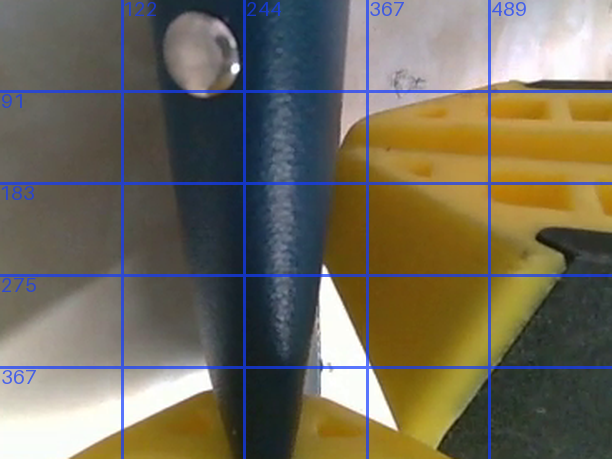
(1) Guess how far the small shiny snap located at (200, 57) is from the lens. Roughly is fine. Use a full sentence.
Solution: The distance between the camera and the small shiny snap located at (200, 57) comes out to 51 mm.
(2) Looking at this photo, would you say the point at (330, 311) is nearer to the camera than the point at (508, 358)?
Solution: No.
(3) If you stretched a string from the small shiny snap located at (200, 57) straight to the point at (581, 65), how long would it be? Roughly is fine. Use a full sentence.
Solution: The distance from the small shiny snap located at (200, 57) to the point at (581, 65) is 250 mm.
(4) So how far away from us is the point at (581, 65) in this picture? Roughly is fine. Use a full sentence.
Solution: The point at (581, 65) sits 265 mm from the camera.
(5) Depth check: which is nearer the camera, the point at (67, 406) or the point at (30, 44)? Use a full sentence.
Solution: Looking at the point at (67, 406) and the point at (30, 44), the camera sits closer to the point at (30, 44).
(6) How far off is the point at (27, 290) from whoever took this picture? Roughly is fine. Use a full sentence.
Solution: From where the picture was taken, the point at (27, 290) is about 103 mm away.
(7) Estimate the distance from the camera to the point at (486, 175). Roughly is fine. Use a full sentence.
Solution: In this image, the depth of the point at (486, 175) is roughly 90 mm.
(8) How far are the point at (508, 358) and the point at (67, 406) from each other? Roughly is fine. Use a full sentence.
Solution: Measured in 3D, the distance from the point at (508, 358) to the point at (67, 406) is 79 mm.
